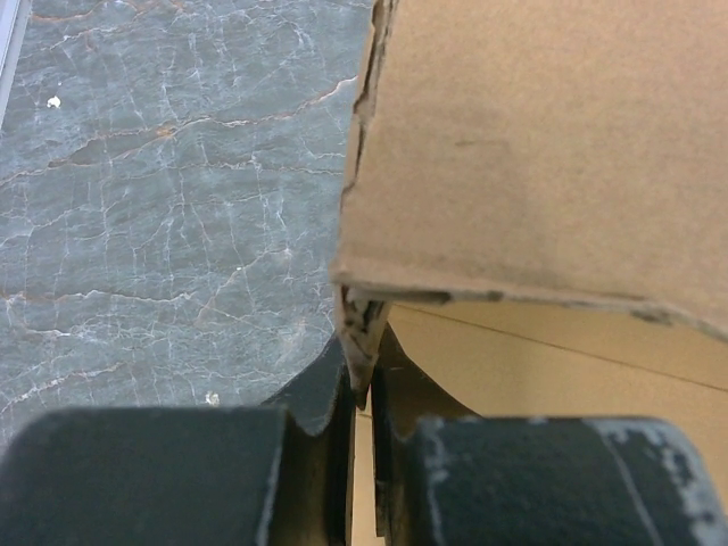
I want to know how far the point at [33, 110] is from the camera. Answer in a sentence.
The camera sees the point at [33, 110] at a depth of 10.5 in.
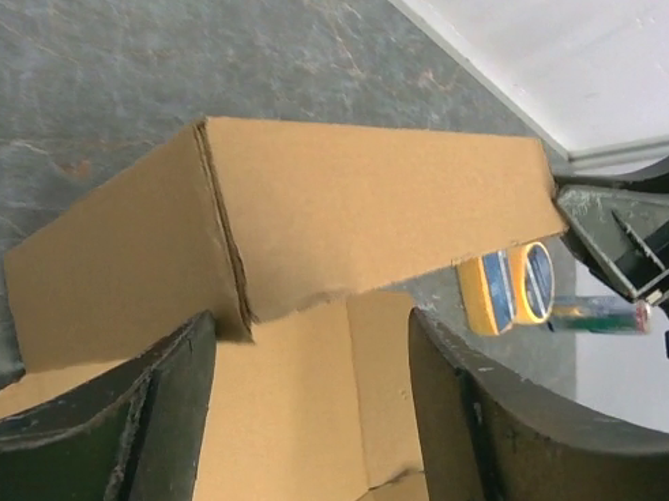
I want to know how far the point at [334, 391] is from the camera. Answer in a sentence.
The camera sees the point at [334, 391] at a depth of 17.2 in.
